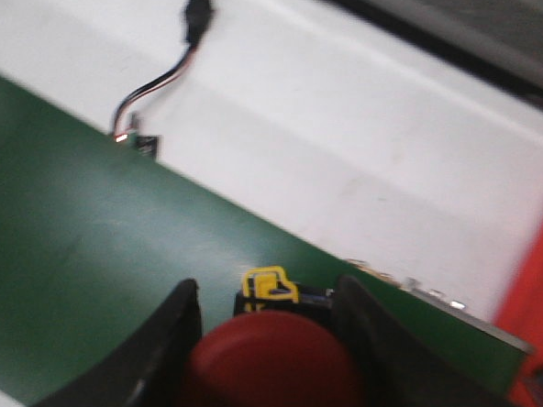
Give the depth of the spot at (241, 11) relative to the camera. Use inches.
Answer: The depth is 14.1 in.
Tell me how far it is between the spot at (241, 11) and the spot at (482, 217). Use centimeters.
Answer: They're about 24.1 cm apart.
